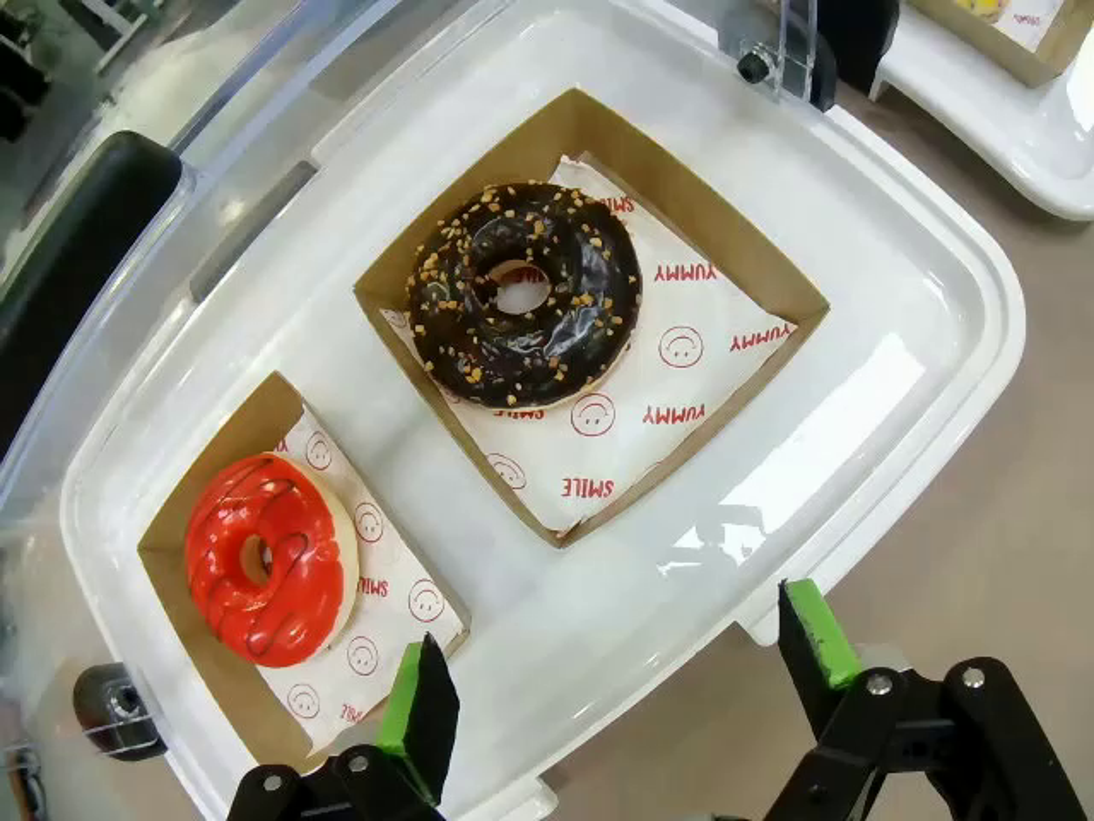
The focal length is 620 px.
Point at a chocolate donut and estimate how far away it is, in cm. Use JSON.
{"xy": [496, 358], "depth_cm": 22.6}
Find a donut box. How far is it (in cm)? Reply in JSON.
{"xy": [652, 183], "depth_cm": 24.3}
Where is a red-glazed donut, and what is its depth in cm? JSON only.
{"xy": [279, 623], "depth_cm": 23.5}
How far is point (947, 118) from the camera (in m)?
0.21
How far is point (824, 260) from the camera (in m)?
0.23
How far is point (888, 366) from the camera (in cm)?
22.0
